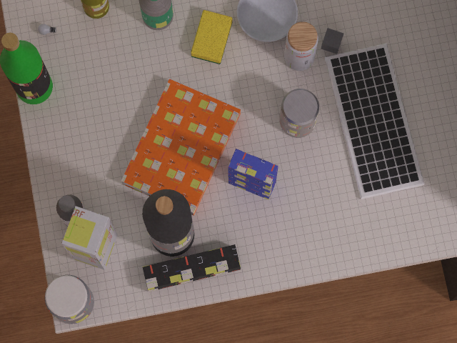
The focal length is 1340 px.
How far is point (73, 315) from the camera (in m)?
2.511
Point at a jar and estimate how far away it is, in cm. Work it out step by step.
Pixel: (69, 299)
Edges: (53, 315), (85, 284)
Apparent size = sqrt((85 - 53)^2 + (315 - 284)^2) = 45 px
True size ≈ 8.2 cm
Distance = focal length * true size / apparent size = 1340 * 8.2 / 45 = 244.2 cm
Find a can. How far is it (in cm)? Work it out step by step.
Pixel: (299, 113)
Edges: (280, 110), (317, 115)
Apparent size = sqrt((317 - 280)^2 + (115 - 110)^2) = 37 px
True size ≈ 7.2 cm
Distance = focal length * true size / apparent size = 1340 * 7.2 / 37 = 260.8 cm
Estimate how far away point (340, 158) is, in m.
2.681
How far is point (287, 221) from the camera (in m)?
2.654
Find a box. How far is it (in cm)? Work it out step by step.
Pixel: (252, 174)
Edges: (229, 165), (275, 183)
Apparent size = sqrt((275 - 229)^2 + (183 - 165)^2) = 49 px
True size ≈ 9.8 cm
Distance = focal length * true size / apparent size = 1340 * 9.8 / 49 = 268.0 cm
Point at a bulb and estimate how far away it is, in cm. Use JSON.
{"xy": [46, 29], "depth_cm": 272.2}
